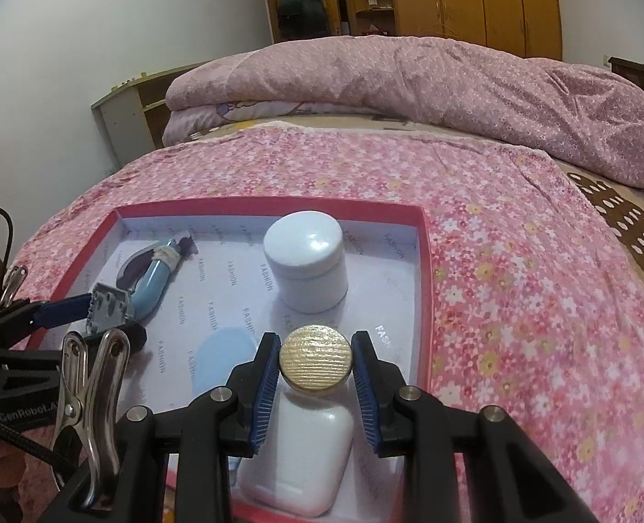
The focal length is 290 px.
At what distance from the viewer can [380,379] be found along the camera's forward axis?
0.082 meters

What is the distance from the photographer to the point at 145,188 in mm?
354

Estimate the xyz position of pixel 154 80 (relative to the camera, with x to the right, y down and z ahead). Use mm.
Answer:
(-852, -937, 1050)

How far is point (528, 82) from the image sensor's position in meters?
0.374

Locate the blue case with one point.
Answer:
[220, 364]

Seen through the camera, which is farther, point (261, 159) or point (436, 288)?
point (261, 159)

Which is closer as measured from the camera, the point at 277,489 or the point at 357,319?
the point at 277,489

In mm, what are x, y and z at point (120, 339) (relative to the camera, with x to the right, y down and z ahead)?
(-106, 41, 119)

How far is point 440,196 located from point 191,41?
7.767 feet

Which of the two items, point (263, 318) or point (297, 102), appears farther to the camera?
point (297, 102)

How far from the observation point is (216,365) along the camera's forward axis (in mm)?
133

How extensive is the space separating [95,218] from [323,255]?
36.0 cm

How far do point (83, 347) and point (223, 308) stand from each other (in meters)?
0.093

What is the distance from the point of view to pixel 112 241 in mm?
229

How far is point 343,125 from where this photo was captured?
20.84 inches

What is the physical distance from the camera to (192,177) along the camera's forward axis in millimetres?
345

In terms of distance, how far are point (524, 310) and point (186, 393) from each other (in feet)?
0.654

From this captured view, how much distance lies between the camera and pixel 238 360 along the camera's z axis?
0.438 feet
